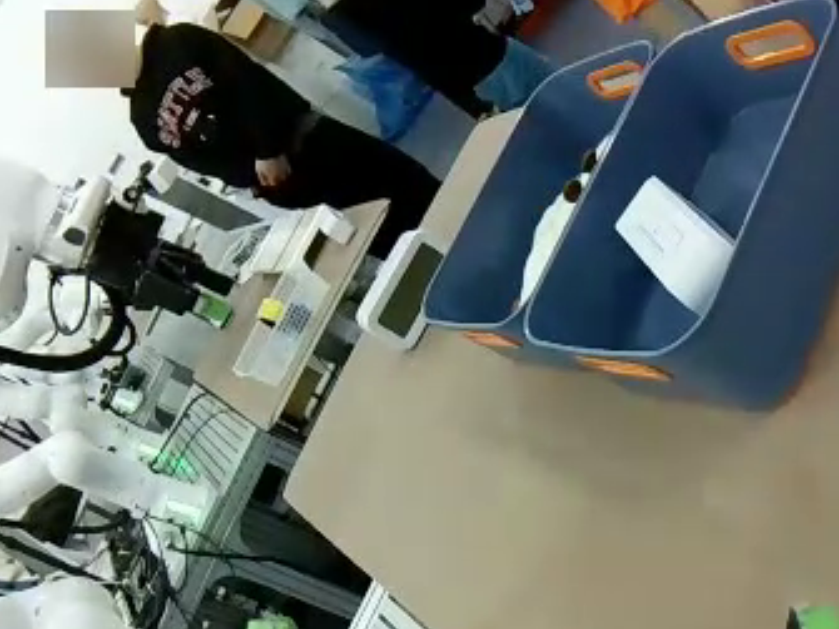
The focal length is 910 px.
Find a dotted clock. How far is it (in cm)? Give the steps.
Location: (677, 236)
Endpoints: (653, 274), (702, 214)
Size in pixels = √((702 - 653)² + (274 - 214)²) = 77 px
Real size ≈ 5.0 cm
Distance from the camera = focal length × real size / size in pixels = 910 × 5.0 / 77 = 59.1 cm
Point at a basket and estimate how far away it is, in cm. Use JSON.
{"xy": [817, 136], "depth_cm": 51.3}
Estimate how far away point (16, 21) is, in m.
3.443
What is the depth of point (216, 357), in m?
2.608
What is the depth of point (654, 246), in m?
0.581
